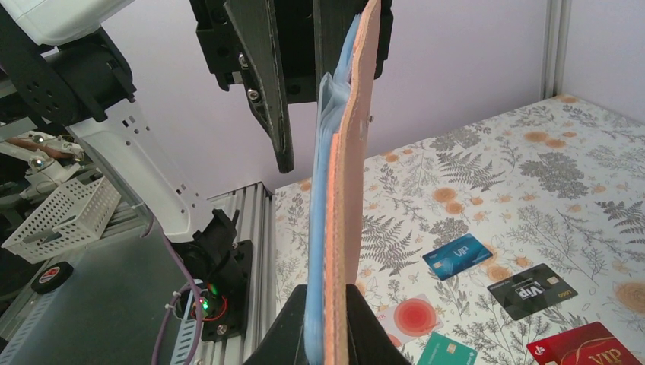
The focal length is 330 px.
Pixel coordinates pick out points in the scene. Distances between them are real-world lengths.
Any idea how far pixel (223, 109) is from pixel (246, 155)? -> Around 123mm
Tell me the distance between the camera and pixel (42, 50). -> Around 309mm
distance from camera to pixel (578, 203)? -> Around 490mm
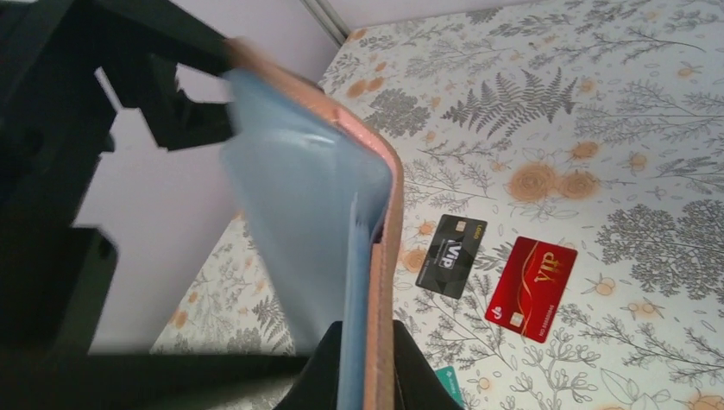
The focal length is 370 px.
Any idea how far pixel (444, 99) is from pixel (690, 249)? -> Around 316mm
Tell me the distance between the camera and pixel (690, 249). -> Around 272mm
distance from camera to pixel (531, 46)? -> Around 456mm
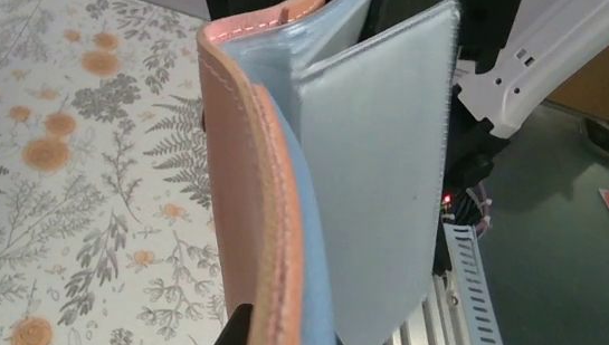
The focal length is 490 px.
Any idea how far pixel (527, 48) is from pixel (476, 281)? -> Around 255mm
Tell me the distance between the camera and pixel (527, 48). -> Around 444mm
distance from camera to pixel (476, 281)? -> Around 550mm
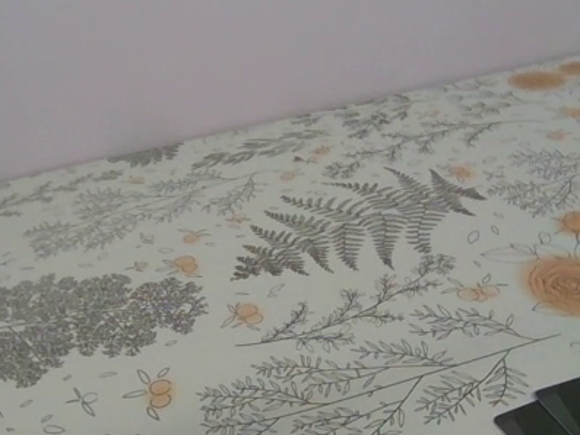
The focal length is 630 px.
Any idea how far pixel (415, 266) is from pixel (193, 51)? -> Around 246mm
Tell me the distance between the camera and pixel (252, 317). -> Around 304mm
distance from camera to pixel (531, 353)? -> Around 271mm
